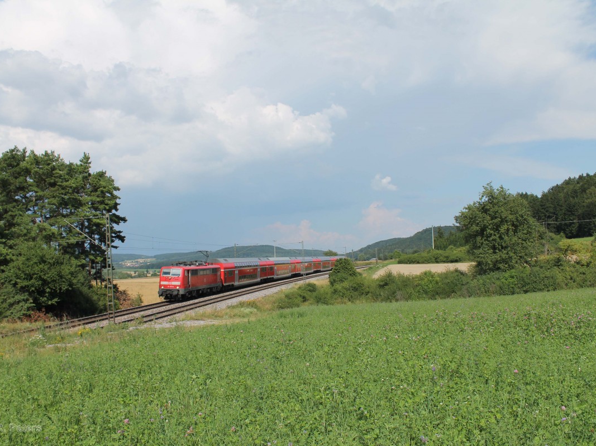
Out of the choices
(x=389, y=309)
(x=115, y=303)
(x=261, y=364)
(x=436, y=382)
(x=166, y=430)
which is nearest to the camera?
(x=166, y=430)

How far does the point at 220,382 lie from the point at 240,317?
62.5 ft

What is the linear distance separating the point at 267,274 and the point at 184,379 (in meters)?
53.0

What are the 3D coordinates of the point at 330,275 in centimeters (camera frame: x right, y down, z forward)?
(383, 614, 4861)

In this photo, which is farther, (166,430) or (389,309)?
(389,309)

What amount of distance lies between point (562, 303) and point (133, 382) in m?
14.4

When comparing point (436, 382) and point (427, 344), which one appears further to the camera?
point (427, 344)

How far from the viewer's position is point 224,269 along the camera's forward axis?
4711cm

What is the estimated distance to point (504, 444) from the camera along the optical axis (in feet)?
14.2

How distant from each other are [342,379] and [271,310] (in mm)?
26861

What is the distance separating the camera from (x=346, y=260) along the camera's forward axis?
4909cm

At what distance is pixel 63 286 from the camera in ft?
104

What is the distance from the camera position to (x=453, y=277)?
135ft

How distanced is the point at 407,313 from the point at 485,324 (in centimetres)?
577

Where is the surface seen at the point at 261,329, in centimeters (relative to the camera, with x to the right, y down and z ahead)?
(-116, 344, 1347)

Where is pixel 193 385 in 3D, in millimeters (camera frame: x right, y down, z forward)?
(-1724, 2693, 6952)

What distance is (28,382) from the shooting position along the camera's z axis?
8098mm

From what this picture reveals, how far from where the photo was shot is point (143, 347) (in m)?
11.1

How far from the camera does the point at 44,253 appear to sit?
3132 cm

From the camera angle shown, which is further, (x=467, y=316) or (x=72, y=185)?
(x=72, y=185)

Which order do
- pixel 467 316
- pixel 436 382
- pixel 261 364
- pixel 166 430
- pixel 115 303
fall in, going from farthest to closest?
pixel 115 303 > pixel 467 316 > pixel 261 364 > pixel 436 382 > pixel 166 430

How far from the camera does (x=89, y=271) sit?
44661mm

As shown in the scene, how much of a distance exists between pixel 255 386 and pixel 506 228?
4333 cm
